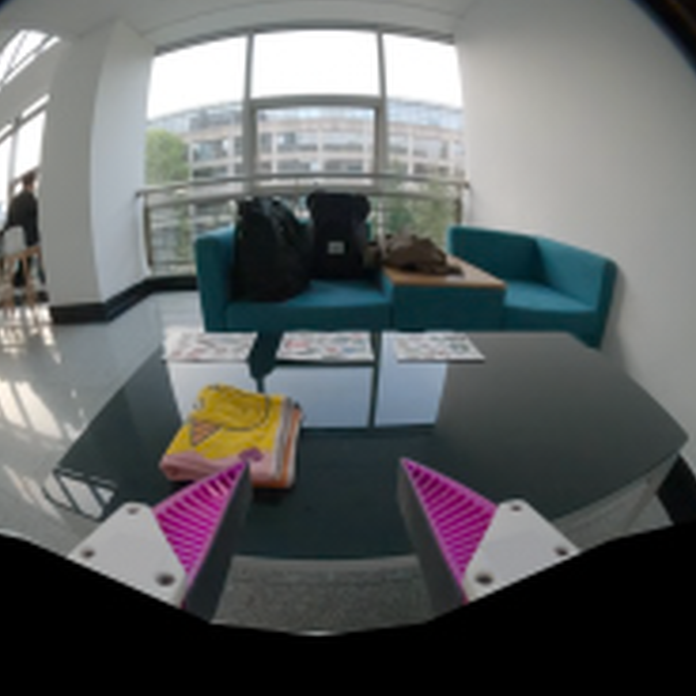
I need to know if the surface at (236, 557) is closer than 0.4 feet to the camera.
nope
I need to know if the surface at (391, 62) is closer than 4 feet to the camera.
nope
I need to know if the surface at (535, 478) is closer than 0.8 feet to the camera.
nope
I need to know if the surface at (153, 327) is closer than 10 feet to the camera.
yep
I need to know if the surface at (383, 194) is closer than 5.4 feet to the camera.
nope
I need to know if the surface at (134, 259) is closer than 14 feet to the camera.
yep
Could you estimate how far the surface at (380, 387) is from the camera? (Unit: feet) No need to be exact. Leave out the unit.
2
